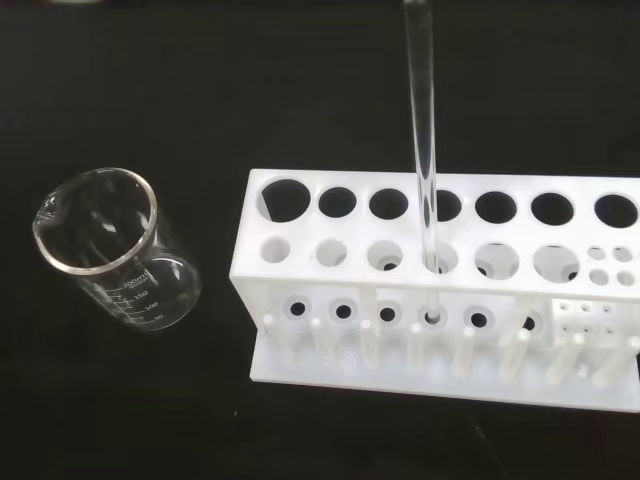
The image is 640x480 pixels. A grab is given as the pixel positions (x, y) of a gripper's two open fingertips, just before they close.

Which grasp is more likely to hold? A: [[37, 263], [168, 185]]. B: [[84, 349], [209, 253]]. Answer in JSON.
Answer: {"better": "A", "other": "slips"}

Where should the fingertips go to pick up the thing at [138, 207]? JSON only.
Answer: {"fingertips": [[49, 290], [178, 198]]}

